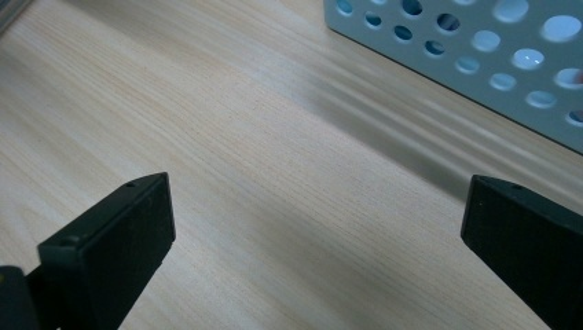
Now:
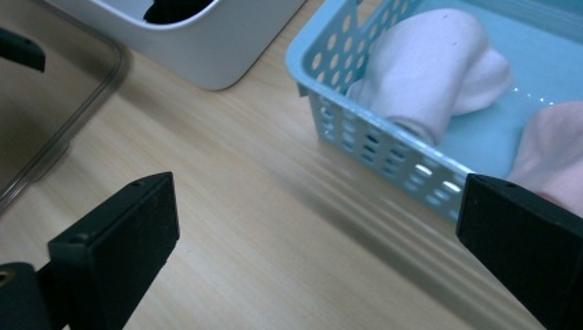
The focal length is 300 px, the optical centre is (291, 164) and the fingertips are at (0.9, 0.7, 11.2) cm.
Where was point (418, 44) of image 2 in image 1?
out of view
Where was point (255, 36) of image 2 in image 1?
out of view
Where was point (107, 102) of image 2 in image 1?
[35, 3]
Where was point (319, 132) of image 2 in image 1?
[327, 19]
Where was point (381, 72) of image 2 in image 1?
out of view
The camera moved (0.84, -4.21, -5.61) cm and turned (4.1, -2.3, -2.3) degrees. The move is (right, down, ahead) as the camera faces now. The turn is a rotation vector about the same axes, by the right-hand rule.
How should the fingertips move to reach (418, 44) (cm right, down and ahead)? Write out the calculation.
Same point in image 1: out of view, so can't triangulate
Estimated depth ≈ 16.5 cm
Right of the camera ≈ 7.1 cm
Down from the camera ≈ -6.7 cm
Offset = (right, down, depth) − fingertips = (7.1, -6.7, 16.5) − (0.9, 0.7, 11.2) = (6.2, -7.4, 5.3) cm
Between the fingers? no
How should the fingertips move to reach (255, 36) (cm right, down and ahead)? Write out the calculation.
Same point in image 1: out of view, so can't triangulate
Estimated depth ≈ 23.1 cm
Right of the camera = (x − centre x) × depth ÷ focal length = (255 − 291) × 23.1 ÷ 300 = -2.8 cm
Down from the camera = (y − centre y) × depth ÷ focal length = (36 − 164) × 23.1 ÷ 300 = -9.9 cm
Offset = (right, down, depth) − fingertips = (-2.8, -9.9, 23.1) − (0.9, 0.7, 11.2) = (-3.7, -10.6, 11.9) cm
Between the fingers? no
